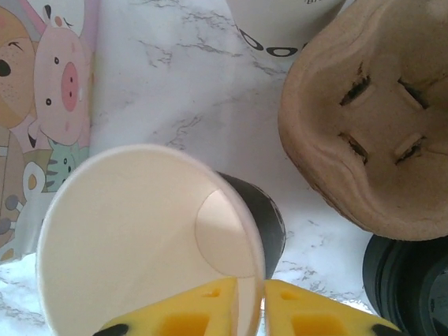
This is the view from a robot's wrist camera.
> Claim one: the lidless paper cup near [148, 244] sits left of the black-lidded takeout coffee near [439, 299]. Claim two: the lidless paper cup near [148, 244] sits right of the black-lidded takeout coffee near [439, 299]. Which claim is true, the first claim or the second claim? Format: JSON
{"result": "the first claim"}
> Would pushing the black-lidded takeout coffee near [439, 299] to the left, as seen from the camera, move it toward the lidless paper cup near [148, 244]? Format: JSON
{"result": "yes"}
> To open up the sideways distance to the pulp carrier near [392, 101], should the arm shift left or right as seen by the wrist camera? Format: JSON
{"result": "left"}
